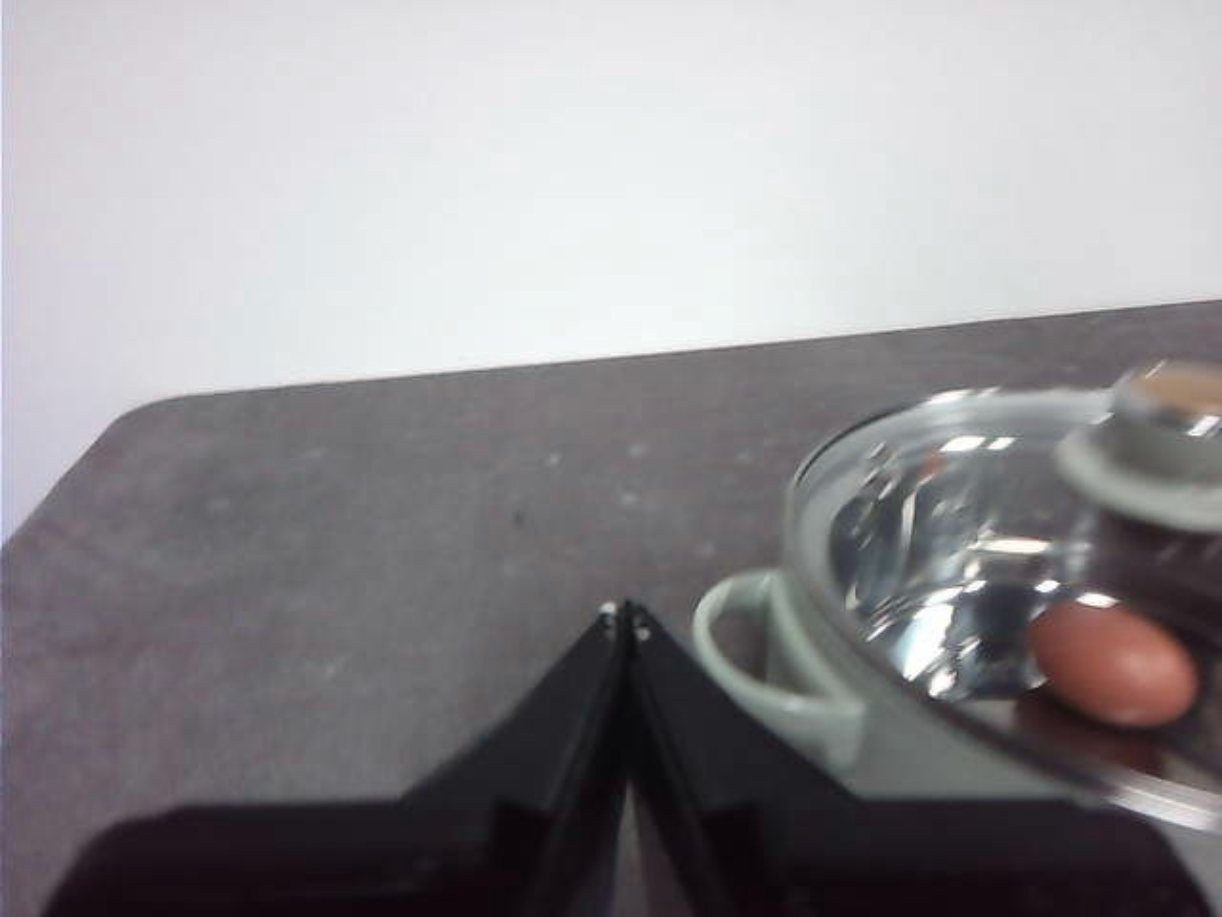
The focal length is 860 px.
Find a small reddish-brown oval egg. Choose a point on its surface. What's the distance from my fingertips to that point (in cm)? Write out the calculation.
Where the fingertips would meet: pixel (624, 634), depth ≈ 13.3 cm
Small reddish-brown oval egg: pixel (1117, 661), depth ≈ 33.8 cm
Forward = object depth - fingertip depth = 33.8 - 13.3 = 20.5 cm
Right of the fingertips ≈ 19.1 cm
Down from the fingertips ≈ 5.2 cm
Straight-line distance = √(forward² + right² + down²) = √(20.5² + 19.1² + 5.2²) = 28.5 cm
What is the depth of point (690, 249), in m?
0.780
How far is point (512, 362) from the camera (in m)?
0.799
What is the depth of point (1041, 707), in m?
0.364
